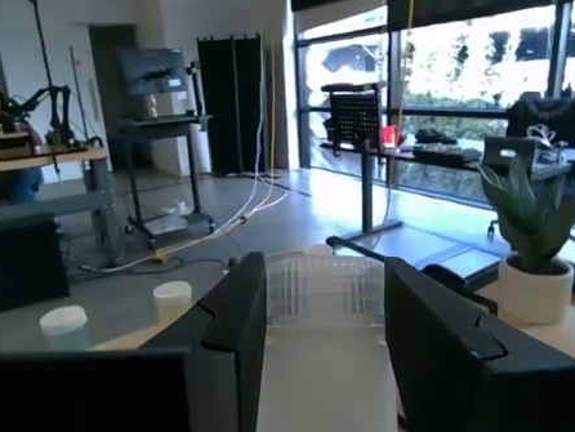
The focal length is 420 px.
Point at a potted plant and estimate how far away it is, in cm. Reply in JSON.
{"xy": [539, 214], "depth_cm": 56.7}
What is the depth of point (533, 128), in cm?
212.1
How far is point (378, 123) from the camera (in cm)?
249.9
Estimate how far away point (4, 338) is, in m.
2.250
